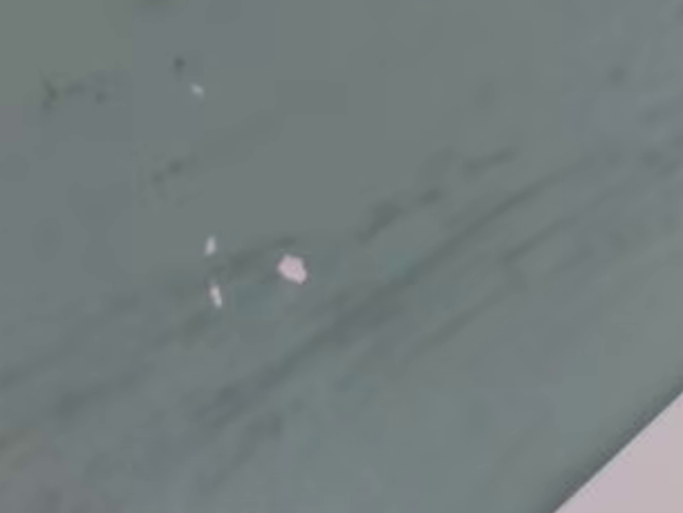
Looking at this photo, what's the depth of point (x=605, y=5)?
about 475 millimetres
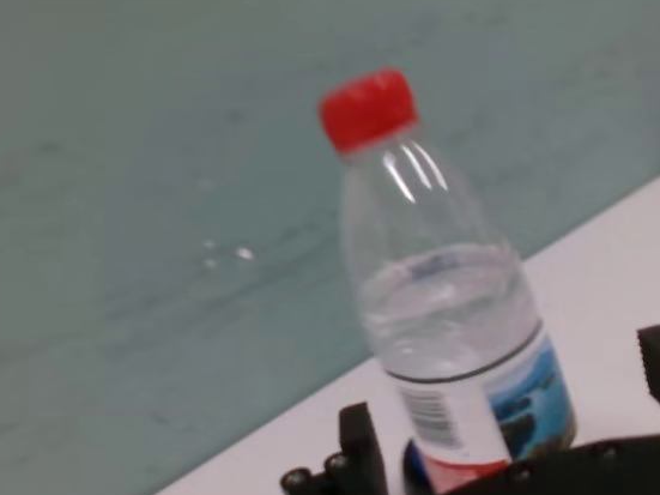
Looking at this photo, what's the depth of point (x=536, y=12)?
about 631 millimetres
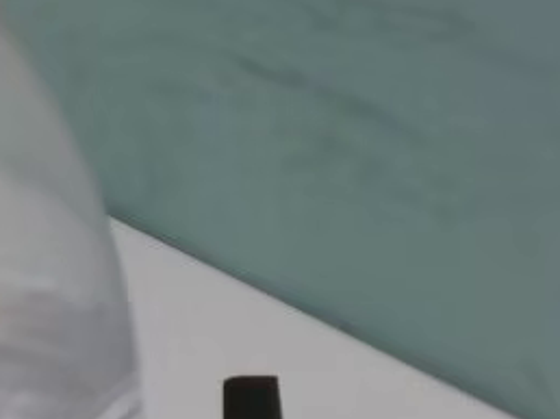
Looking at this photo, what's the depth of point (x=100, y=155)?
about 690 millimetres
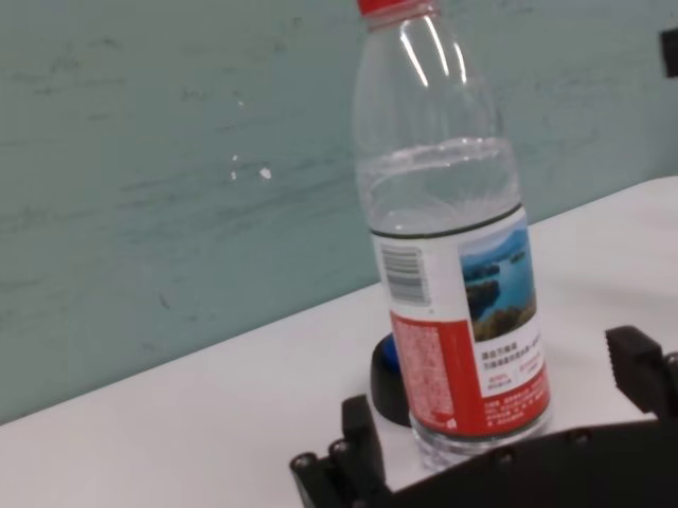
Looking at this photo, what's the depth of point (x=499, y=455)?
about 144 millimetres
